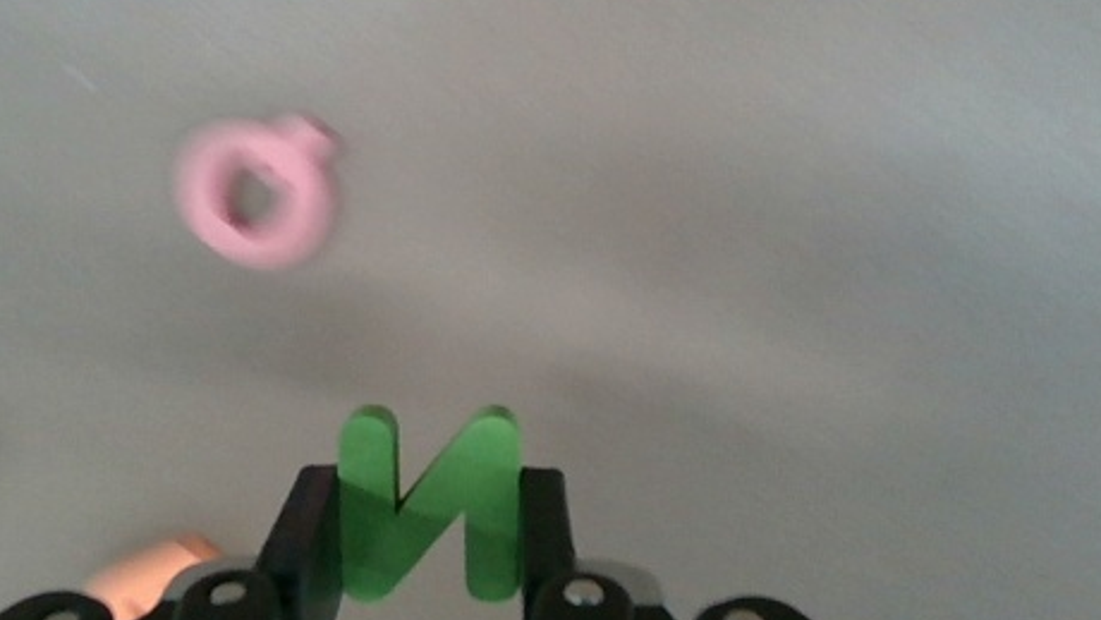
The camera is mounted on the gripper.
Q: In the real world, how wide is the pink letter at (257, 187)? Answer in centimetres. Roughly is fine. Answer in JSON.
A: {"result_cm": 4}
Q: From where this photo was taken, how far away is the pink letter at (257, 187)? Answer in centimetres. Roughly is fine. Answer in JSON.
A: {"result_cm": 23}
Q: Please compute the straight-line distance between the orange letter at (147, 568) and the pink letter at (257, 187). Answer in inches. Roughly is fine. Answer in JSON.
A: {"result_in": 4}
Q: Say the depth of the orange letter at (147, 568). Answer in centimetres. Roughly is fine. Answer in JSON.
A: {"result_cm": 24}
